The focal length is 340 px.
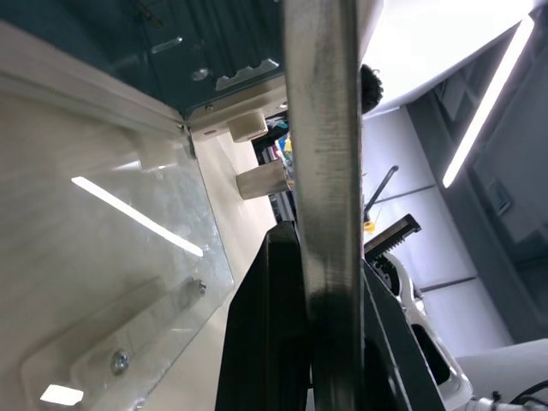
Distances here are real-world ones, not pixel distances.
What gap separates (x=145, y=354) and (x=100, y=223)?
7.3 centimetres

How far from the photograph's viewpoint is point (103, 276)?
6.47 inches

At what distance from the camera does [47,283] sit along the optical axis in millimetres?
135

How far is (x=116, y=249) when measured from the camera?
17.8cm

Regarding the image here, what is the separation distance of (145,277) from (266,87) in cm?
18.4

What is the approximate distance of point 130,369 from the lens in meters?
0.164

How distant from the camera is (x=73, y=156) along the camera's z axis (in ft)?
0.533

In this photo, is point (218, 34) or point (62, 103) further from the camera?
point (218, 34)

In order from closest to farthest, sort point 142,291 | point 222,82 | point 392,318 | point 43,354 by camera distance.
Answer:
point 392,318
point 43,354
point 142,291
point 222,82

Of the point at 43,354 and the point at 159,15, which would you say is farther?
the point at 159,15

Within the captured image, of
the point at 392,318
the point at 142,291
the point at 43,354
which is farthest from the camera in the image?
the point at 142,291

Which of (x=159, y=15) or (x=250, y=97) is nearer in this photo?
(x=159, y=15)

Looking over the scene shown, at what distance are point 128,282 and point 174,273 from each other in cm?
4.7

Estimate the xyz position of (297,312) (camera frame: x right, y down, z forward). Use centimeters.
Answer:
(0.4, 2.0, 6.2)

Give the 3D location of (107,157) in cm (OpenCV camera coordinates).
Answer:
(-9.2, -2.7, 18.5)

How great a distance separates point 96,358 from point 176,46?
0.201 meters

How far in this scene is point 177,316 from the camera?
8.46 inches

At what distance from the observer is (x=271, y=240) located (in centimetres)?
7.9

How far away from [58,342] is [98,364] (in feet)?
0.074

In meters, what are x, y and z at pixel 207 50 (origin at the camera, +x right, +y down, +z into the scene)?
(-0.049, -0.115, 0.247)

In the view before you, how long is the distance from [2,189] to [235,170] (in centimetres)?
42.3

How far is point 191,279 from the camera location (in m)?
0.244

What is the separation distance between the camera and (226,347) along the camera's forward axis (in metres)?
0.061
